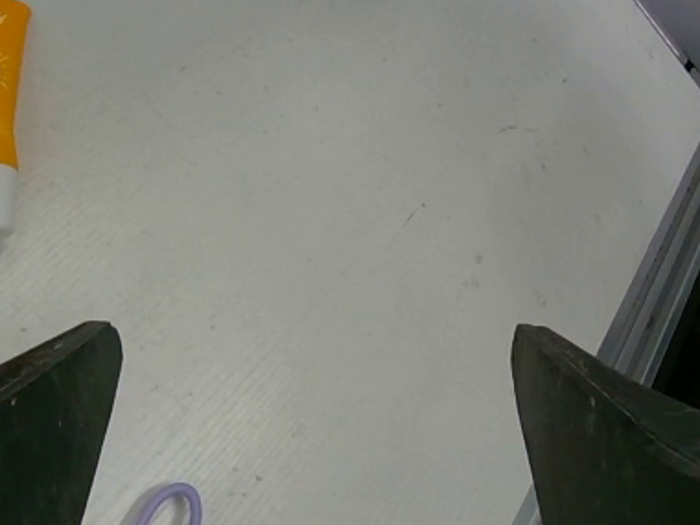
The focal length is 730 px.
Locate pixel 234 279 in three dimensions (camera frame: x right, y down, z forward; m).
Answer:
(-0.056, 0.008, 0.350)

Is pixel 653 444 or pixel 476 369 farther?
pixel 476 369

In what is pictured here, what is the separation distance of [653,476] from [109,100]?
0.313 m

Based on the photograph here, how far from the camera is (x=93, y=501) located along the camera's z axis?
29.0cm

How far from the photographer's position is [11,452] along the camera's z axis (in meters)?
0.103

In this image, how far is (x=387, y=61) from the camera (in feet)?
1.456

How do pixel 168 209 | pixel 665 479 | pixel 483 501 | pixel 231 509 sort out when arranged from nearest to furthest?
pixel 665 479 < pixel 231 509 < pixel 168 209 < pixel 483 501

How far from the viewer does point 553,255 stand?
0.478 metres

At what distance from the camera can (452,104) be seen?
0.465 metres

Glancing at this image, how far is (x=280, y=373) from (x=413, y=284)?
9.9 centimetres

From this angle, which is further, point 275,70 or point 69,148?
point 275,70

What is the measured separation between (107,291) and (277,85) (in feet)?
0.494

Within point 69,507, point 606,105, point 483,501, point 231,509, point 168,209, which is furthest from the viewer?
point 606,105

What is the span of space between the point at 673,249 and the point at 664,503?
1.688 feet

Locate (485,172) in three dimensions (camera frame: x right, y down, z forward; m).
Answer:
(0.086, -0.058, 0.463)

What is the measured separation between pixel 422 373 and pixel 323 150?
0.438ft

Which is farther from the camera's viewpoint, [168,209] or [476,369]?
[476,369]

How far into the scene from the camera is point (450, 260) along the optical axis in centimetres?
42.8

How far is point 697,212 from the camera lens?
58.3 centimetres

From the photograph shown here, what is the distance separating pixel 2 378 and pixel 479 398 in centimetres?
33.4

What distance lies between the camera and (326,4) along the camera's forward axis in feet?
1.411

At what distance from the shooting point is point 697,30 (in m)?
0.677

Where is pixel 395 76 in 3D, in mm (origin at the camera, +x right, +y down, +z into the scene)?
(28, -114, 444)
